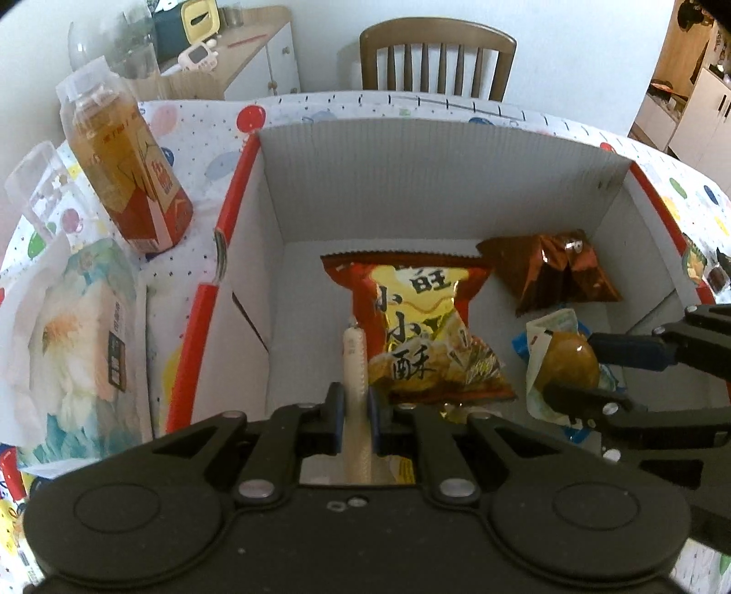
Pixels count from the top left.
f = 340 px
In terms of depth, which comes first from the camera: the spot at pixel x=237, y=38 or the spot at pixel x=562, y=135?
The spot at pixel x=562, y=135
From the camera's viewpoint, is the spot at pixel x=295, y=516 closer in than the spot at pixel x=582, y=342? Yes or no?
Yes
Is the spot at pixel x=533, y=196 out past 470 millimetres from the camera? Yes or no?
No
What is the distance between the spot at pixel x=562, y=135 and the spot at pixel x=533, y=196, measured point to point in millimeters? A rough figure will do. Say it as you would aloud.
Two hundred sixty millimetres
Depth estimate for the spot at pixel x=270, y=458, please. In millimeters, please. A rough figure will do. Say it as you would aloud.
Seventy millimetres
